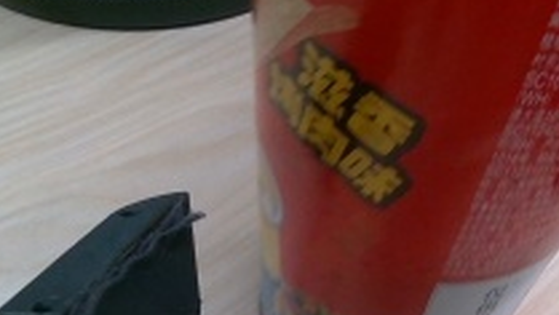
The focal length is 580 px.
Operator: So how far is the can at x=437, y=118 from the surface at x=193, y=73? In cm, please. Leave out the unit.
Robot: 18.7
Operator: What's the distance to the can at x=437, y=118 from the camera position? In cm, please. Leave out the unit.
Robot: 7.0
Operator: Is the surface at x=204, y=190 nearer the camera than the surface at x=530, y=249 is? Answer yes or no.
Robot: No
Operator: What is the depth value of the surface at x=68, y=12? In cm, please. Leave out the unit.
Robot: 25.6
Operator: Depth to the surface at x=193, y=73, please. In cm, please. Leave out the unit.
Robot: 24.7
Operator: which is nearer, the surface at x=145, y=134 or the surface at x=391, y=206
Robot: surface at x=391, y=206
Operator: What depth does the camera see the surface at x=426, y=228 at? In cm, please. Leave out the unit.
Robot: 8.5
